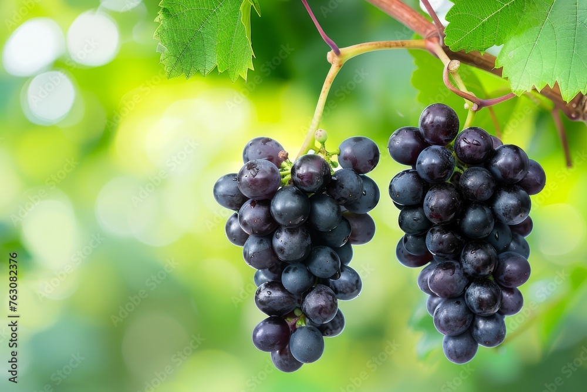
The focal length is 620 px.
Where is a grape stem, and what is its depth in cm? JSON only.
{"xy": [334, 72], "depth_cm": 31.7}
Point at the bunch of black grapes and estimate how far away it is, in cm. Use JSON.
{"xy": [465, 225], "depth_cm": 29.4}
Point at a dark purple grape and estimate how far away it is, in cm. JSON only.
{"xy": [508, 164], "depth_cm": 29.2}
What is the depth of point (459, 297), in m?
0.31
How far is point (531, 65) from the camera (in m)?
0.31
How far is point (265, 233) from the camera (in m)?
0.31
